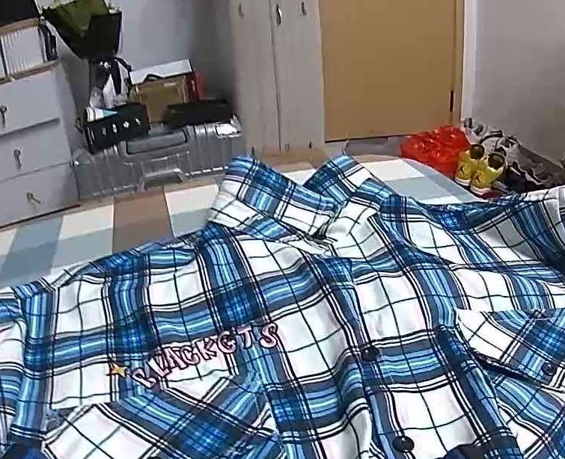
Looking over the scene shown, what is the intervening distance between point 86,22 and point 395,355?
1.480 meters

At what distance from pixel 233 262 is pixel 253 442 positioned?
0.172 metres

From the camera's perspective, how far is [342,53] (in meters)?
1.993

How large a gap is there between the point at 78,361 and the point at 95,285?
0.087 meters

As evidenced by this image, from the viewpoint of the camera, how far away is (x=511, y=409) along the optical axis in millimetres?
245

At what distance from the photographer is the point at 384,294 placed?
336 millimetres

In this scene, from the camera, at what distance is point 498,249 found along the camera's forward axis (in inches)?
16.50

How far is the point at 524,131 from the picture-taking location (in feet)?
6.330

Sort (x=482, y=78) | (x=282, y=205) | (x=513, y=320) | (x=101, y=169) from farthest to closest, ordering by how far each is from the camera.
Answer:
(x=482, y=78) → (x=101, y=169) → (x=282, y=205) → (x=513, y=320)

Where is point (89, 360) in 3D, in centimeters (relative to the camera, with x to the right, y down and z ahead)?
(-13.3, 8.7, 28.9)

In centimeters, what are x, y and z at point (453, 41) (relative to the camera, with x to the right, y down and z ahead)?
(87.8, -100.0, 212.9)

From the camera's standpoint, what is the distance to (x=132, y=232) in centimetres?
47.6

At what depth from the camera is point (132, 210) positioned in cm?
52.4

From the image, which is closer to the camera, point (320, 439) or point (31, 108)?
point (320, 439)

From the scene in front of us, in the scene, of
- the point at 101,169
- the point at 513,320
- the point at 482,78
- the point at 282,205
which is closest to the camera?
the point at 513,320

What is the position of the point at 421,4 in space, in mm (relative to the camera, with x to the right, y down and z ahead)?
(680, -1120, 1991)

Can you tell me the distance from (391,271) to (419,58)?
2.055 metres

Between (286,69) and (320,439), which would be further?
(286,69)

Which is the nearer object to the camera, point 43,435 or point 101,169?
point 43,435

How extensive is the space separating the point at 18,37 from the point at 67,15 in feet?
0.632

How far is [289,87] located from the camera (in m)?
1.462

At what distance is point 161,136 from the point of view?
1.192 meters

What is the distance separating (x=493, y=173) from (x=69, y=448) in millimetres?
1653
